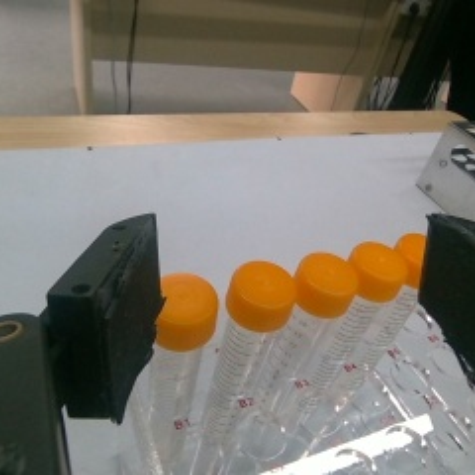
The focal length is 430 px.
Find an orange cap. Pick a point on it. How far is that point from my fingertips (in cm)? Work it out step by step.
Where the fingertips would meet: at (285, 245), depth ≈ 11.2 cm
Orange cap: at (260, 291), depth ≈ 13.0 cm
Ahead = object depth - fingertip depth = 13.0 - 11.2 = 1.8 cm
Right of the fingertips ≈ -0.6 cm
Down from the fingertips ≈ 1.4 cm
Total distance = √(ahead² + right² + down²) = √(1.8² + (-0.6)² + 1.4²) = 2.4 cm
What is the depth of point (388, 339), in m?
0.184
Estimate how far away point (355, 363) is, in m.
0.179
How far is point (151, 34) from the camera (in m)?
1.445
